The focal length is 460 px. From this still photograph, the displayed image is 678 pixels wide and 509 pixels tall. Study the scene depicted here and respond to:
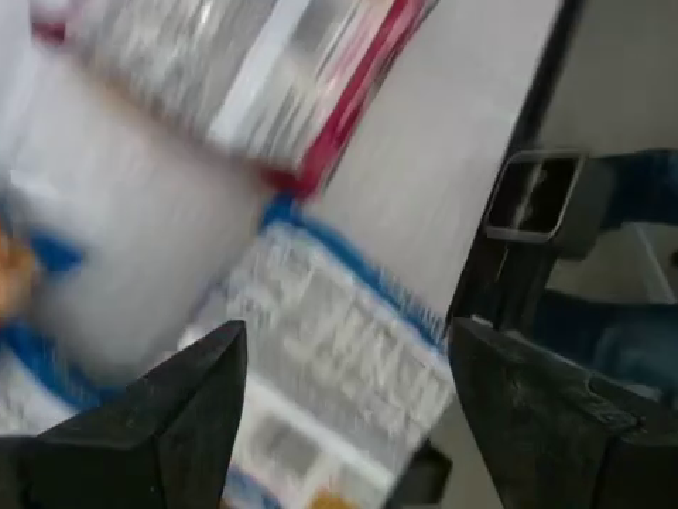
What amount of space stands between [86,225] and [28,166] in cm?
2.9

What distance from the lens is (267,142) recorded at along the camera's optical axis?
6.22 inches

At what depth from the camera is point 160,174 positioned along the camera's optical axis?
17.9 cm

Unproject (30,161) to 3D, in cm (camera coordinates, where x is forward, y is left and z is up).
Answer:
(16.0, 11.4, 3.4)

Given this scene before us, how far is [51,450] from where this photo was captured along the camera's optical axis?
3.5 cm

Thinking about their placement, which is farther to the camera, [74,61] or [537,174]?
[537,174]

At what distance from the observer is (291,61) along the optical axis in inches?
6.33

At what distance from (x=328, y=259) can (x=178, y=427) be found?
120 millimetres

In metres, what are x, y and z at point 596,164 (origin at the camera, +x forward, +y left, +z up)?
(0.211, -0.115, 0.040)

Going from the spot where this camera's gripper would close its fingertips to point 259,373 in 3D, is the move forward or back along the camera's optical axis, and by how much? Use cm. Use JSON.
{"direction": "forward", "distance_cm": 5.8}

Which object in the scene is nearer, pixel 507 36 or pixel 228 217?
pixel 228 217

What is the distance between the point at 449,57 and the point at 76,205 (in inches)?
7.19

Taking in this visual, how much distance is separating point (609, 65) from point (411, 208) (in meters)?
1.243

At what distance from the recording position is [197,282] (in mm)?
187

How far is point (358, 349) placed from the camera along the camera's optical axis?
0.184m

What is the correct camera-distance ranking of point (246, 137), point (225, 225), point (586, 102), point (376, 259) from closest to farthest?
point (246, 137) → point (225, 225) → point (376, 259) → point (586, 102)

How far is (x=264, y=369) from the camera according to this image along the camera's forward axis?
16.8 cm

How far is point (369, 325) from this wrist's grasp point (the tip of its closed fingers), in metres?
0.077

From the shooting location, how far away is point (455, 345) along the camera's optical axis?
4.10 inches

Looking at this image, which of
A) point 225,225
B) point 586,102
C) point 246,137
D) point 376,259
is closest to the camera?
point 246,137

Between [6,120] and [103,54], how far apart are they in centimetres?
5.2

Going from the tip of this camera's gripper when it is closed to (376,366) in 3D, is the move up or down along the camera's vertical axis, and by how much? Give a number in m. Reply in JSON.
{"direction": "down", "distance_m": 0.026}

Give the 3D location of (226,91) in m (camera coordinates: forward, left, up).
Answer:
(0.151, 0.038, 0.055)

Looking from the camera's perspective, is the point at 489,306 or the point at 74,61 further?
the point at 489,306

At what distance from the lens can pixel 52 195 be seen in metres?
0.164

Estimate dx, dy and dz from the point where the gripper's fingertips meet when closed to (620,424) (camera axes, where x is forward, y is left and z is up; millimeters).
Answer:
(-49, -33, -2)

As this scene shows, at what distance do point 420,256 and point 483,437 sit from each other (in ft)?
0.470
